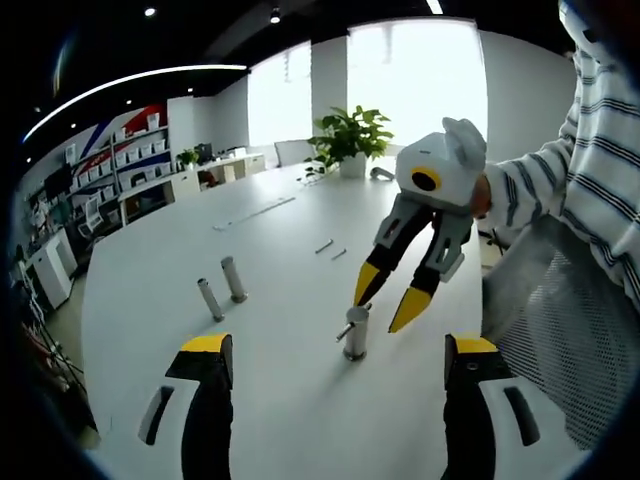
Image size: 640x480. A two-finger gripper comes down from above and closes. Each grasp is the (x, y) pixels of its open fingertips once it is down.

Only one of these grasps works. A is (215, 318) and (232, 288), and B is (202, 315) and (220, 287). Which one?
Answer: B

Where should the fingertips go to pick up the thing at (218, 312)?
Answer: [[198, 305], [221, 294]]

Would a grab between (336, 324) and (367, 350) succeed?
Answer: Yes

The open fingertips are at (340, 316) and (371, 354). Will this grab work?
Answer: Yes

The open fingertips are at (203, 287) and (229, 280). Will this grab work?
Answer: No

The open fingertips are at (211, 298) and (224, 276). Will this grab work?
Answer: No

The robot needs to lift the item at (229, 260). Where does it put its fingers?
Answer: [[219, 283], [246, 274]]

